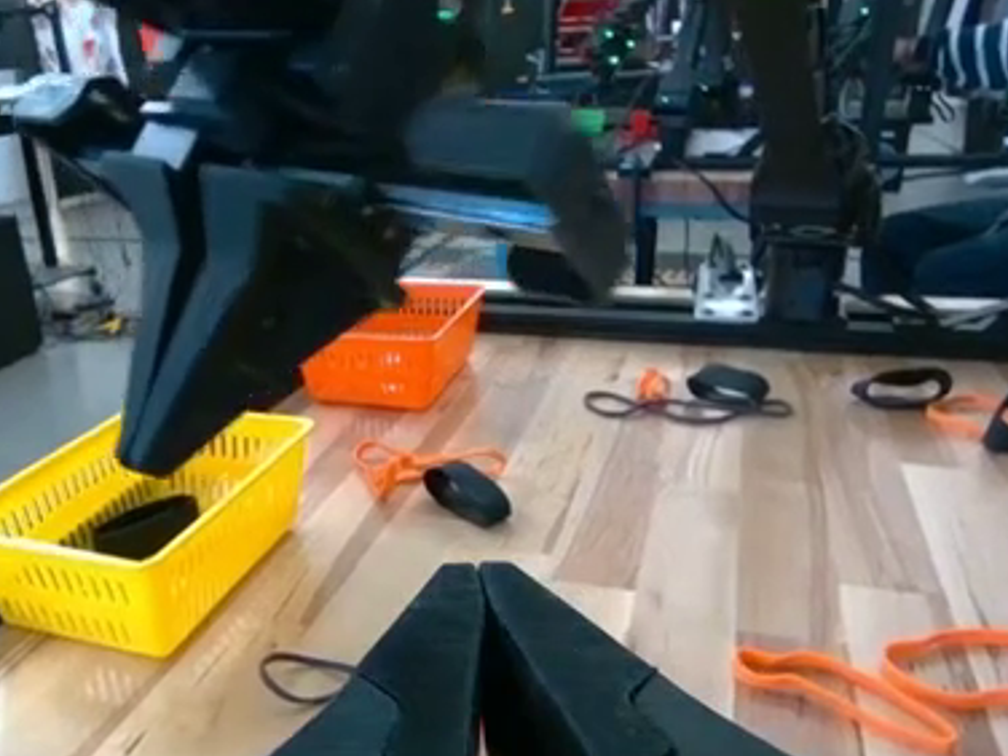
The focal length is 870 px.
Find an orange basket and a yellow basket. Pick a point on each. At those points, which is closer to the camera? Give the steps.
Orange basket: at (390, 365), depth: about 60.7 cm
Yellow basket: at (73, 593), depth: about 35.8 cm
Compare the depths: 35.8 < 60.7
Closer to the camera: yellow basket
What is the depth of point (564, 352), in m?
0.715
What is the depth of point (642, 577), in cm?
41.1
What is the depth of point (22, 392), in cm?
328.5
